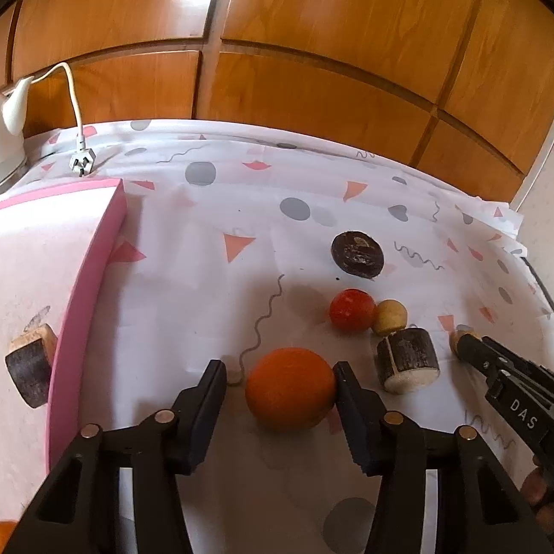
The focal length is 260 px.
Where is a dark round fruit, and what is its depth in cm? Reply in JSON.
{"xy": [356, 252], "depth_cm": 19.1}
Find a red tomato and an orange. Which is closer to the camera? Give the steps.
Red tomato: at (352, 308), depth: about 14.9 cm
Orange: at (290, 389), depth: about 9.6 cm
Comparison: 9.6 < 14.9
Answer: orange
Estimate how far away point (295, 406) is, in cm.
9.5
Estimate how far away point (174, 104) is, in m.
0.284
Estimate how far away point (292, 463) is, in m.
0.102
